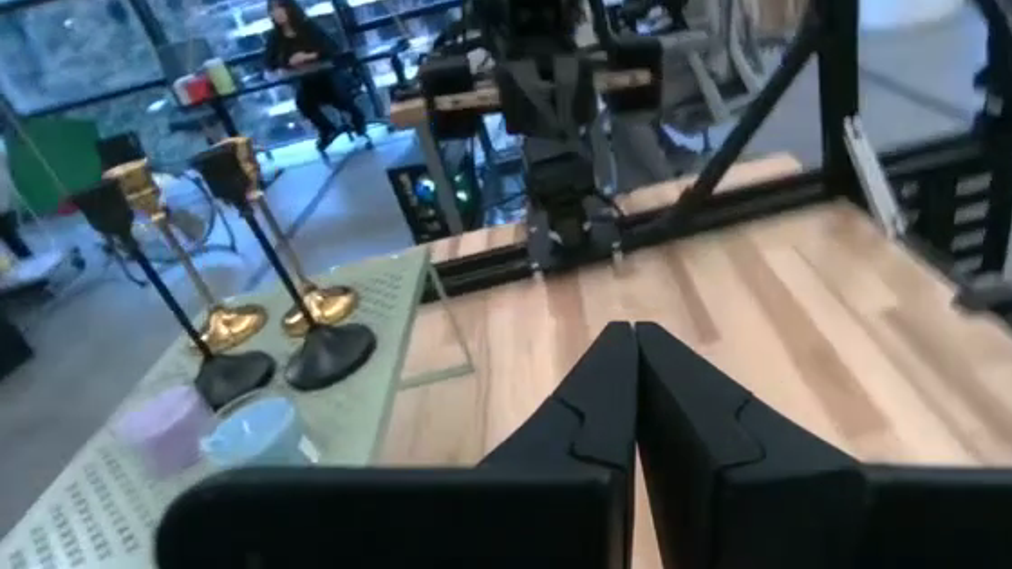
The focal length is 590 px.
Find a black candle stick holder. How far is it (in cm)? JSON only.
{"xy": [239, 373], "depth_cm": 42.6}
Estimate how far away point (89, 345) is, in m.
2.836
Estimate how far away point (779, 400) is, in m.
0.508
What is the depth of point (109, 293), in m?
3.370
